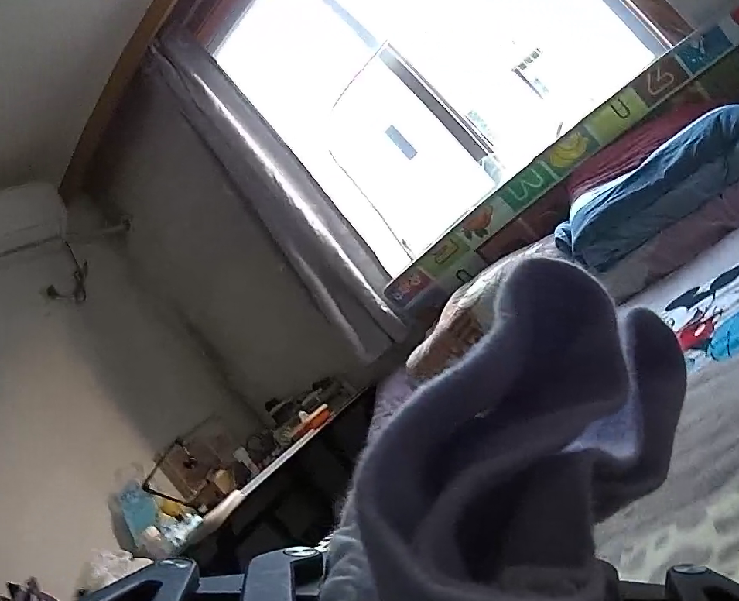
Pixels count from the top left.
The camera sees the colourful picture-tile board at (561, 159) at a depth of 1.52 m.
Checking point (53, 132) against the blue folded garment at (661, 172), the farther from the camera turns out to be point (53, 132).
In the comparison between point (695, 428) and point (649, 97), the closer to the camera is point (695, 428).
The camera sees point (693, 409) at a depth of 0.44 m.
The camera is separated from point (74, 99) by 2.10 m.
